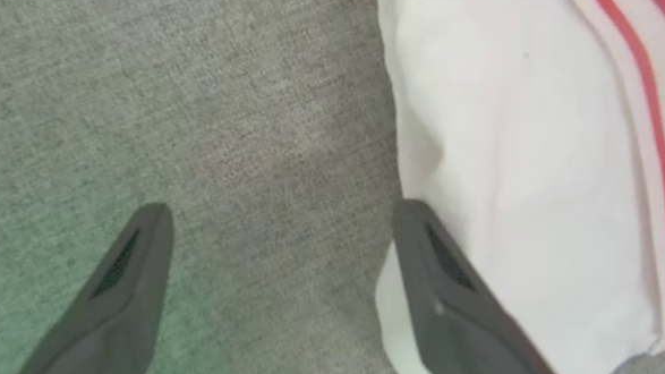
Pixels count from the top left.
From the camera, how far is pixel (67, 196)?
12.3 cm

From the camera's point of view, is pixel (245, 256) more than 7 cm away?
Yes

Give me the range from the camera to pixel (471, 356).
7.8 cm

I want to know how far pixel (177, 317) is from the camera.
12.8 cm

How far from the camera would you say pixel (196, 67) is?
13.4 cm

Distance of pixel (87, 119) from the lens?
12.6 cm

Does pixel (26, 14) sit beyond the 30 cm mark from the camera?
No

